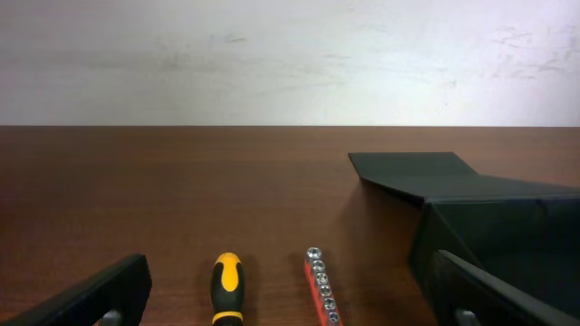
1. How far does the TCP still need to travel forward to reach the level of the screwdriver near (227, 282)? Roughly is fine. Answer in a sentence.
The fingertips would draw level with the screwdriver near (227, 282) after a forward move of 114 mm.
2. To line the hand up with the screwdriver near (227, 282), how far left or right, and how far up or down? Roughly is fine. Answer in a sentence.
Centering the claw on the screwdriver near (227, 282) means moving it 56 mm to the left and 135 mm down.
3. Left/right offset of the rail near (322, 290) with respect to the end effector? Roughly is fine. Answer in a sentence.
Lining my fingers up with the rail near (322, 290) takes a sideways move of 28 mm to the right.
